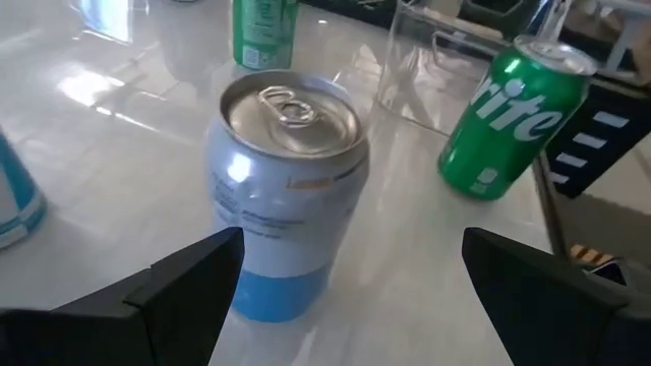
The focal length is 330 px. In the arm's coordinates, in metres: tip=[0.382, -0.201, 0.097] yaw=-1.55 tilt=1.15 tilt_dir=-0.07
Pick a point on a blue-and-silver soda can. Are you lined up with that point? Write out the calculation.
Blue-and-silver soda can: pixel (21, 198)
Where the gripper would land, going straight down: (309, 350)
Error right in the image ≈ -0.168 m
Error up in the image ≈ 0.059 m
Image right, in the arm's axes = (cos(yaw), sin(yaw)) = (cos(-1.55), sin(-1.55)) = (0.021, -1.000)
Image up, in the arm's axes = (-sin(yaw), cos(yaw)) = (1.000, 0.021)
Move = error right · image right + error up · image up = -0.168 · (0.021, -1.000) + 0.059 · (1.000, 0.021) = (0.055, 0.169) m
Target = tip + move = (0.382, -0.201) + (0.055, 0.169) = (0.437, -0.032) m
Distance to move = √(0.055² + 0.169²) = 0.178 m
Lined up (within 0.02 m)? 0.178 ≥ 0.02, so no
